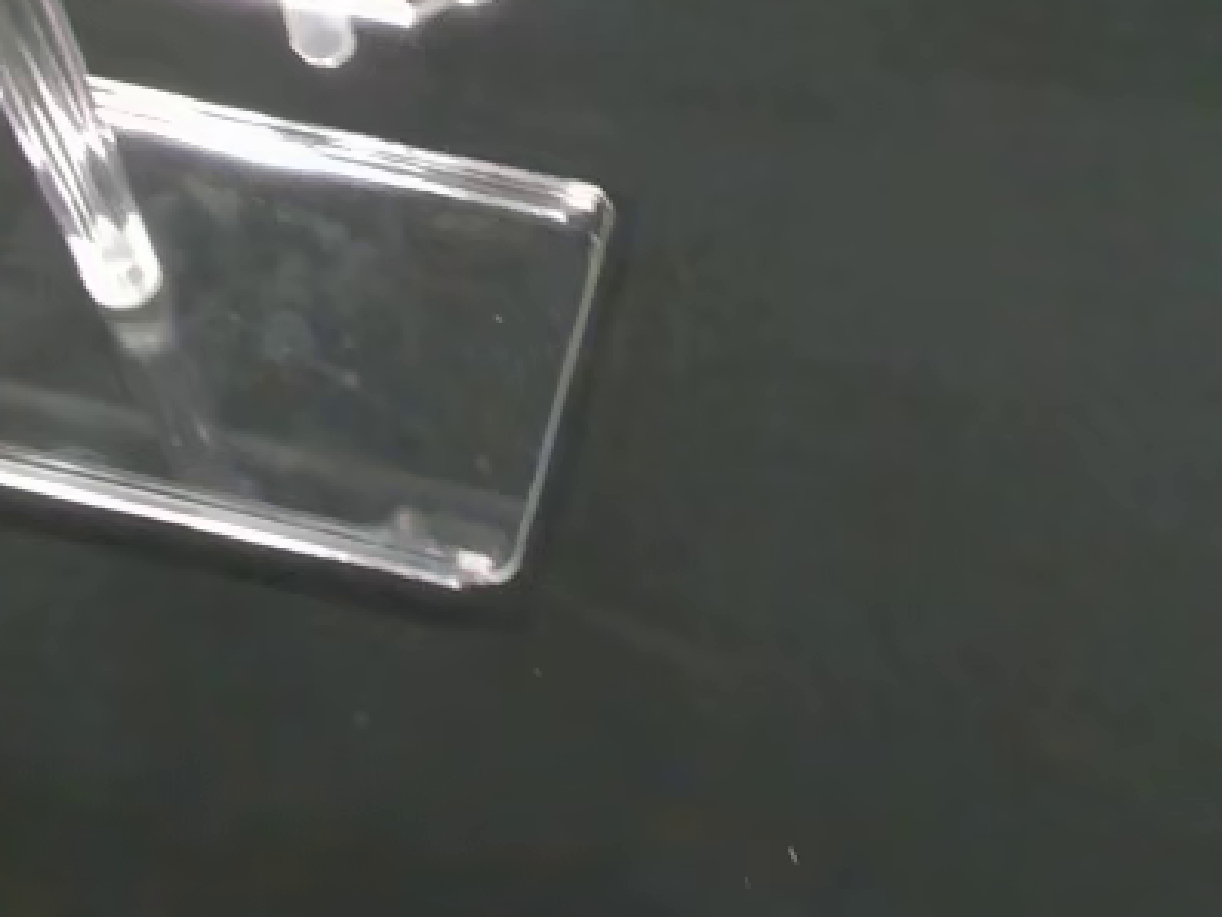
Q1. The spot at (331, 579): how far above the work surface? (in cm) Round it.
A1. 0 cm

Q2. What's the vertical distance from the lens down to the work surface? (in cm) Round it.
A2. 37 cm

